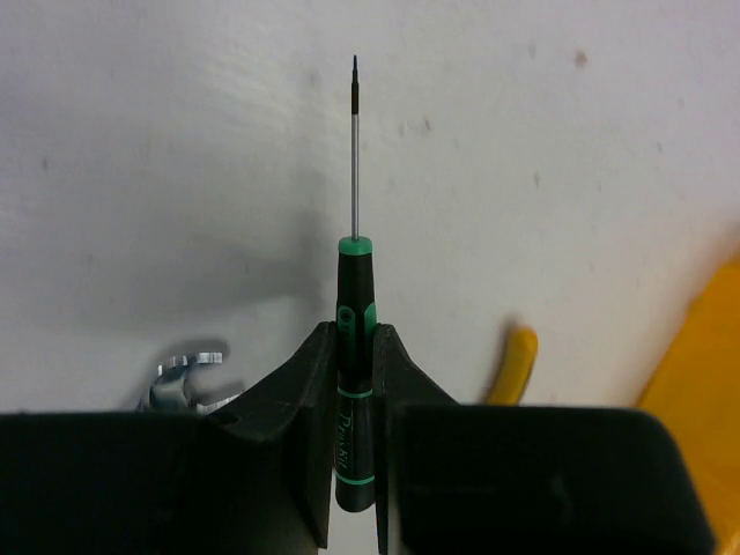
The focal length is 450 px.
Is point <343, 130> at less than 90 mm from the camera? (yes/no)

No

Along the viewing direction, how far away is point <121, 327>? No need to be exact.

~140 mm

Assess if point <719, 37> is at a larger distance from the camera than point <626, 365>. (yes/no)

No

